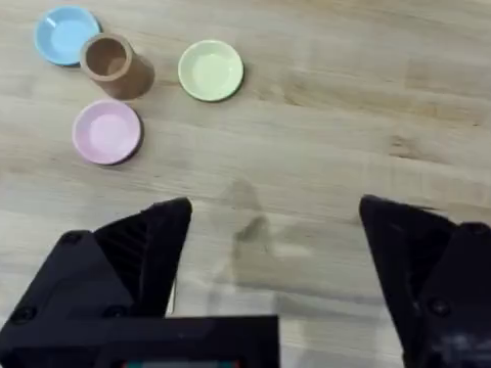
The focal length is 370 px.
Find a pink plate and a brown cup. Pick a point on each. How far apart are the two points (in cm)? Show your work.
Pink plate: at (107, 124), depth ≈ 45.2 cm
Brown cup: at (105, 64), depth ≈ 44.5 cm
Offset across the image ≈ 7.0 cm
Depth offset = 45.2 − 44.5 = 0.7 cm
Straight-line distance = √(offset across the image² + depth offset²) = √(7.0² + 0.7²) = 7.0 cm
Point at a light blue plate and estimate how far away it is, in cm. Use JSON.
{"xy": [67, 27], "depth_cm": 47.1}
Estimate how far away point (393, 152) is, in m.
0.461
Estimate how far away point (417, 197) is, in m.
0.453
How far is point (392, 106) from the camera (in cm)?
47.0
